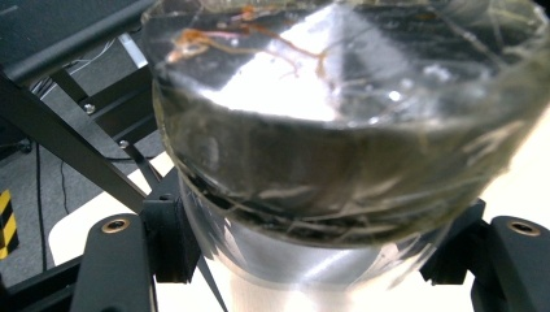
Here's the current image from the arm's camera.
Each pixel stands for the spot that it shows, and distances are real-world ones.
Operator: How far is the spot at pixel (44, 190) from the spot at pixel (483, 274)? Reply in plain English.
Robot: 1523 millimetres or so.
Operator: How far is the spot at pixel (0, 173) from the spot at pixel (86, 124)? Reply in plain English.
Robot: 411 millimetres or so.
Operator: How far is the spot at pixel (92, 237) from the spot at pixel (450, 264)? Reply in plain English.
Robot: 91 millimetres or so.
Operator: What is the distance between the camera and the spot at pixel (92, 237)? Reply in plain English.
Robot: I'd say 64 millimetres.
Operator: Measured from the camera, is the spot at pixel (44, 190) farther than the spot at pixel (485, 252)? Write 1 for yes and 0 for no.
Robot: 1
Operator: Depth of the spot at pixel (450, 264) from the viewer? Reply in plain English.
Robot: Somewhere near 76 millimetres.
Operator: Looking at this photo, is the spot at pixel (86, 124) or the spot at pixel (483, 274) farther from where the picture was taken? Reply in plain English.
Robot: The spot at pixel (86, 124), by depth.
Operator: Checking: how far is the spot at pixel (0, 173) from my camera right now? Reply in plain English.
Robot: Close to 1272 millimetres.
